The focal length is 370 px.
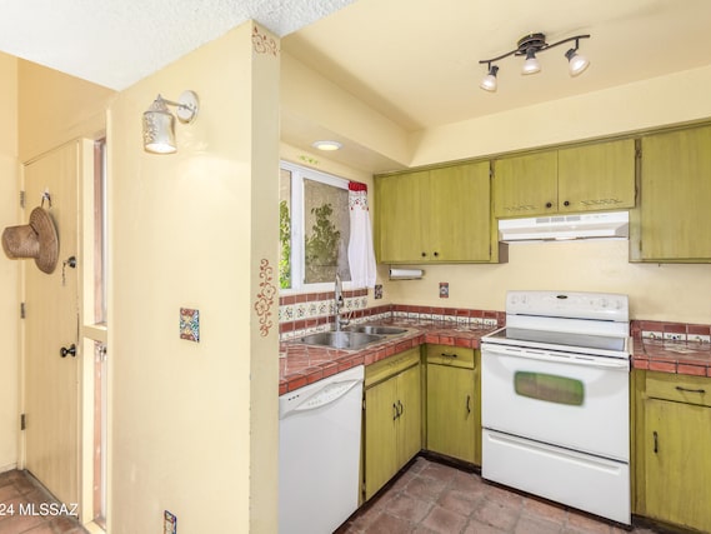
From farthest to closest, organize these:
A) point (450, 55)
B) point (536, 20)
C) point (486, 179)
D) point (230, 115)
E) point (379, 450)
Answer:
1. point (486, 179)
2. point (379, 450)
3. point (450, 55)
4. point (536, 20)
5. point (230, 115)

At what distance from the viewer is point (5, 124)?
257 centimetres

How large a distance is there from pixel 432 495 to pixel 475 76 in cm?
244

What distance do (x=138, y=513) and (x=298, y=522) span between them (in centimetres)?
69

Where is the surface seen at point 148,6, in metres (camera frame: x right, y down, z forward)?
(-0.64, -0.81, 1.17)

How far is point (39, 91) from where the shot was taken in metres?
2.41

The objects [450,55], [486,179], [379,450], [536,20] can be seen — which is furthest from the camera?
[486,179]

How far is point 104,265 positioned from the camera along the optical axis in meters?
2.11

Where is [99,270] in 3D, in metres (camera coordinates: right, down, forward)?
(-1.41, 0.02, 2.09)

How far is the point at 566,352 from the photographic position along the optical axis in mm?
2030

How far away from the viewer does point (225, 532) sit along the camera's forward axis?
1.28m

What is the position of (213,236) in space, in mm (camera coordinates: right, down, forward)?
(-503, -106, 1330)

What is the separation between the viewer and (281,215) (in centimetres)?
239

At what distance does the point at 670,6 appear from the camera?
1442 mm

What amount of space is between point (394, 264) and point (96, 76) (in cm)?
233

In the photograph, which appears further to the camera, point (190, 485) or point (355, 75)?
point (355, 75)

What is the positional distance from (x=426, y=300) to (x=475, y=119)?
4.89 feet

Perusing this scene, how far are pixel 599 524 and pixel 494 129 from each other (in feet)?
7.99

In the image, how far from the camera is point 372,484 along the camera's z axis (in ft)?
6.91

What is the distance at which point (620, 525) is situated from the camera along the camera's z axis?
1910 mm

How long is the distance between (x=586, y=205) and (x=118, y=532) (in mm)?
3055

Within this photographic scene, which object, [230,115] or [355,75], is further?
[355,75]

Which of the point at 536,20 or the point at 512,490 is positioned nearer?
the point at 536,20
